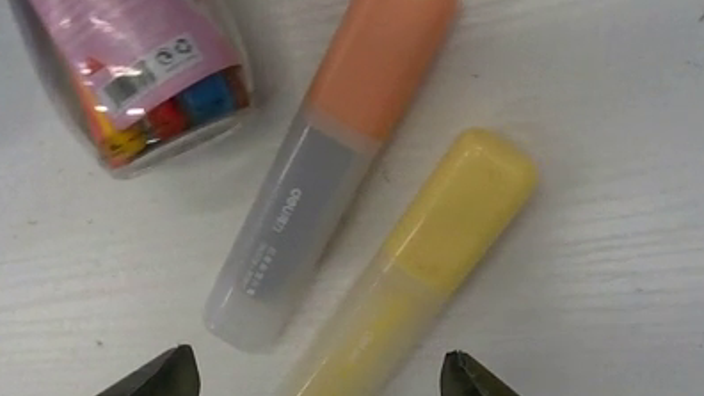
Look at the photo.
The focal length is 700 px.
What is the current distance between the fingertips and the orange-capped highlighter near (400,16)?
85 mm
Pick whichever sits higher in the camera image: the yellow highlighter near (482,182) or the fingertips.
the yellow highlighter near (482,182)
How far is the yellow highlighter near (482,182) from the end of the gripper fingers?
65 mm
